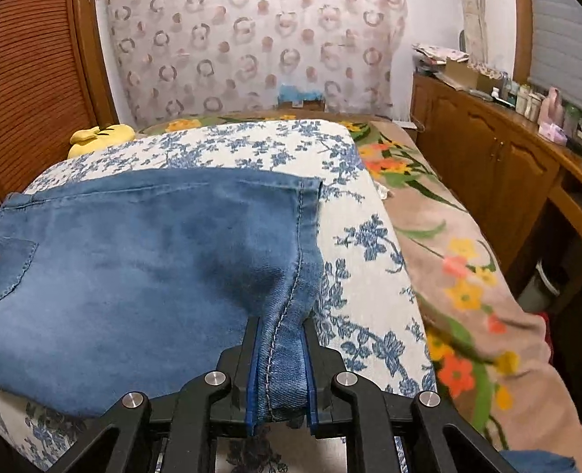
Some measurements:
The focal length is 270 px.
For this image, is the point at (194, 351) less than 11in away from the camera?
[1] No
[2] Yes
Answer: 2
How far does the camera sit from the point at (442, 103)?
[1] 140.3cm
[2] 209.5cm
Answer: 1
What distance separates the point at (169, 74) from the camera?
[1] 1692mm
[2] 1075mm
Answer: 1
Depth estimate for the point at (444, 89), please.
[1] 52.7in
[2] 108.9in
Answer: 1
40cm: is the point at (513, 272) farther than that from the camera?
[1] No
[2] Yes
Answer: 2
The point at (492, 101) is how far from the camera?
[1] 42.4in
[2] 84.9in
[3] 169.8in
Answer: 1
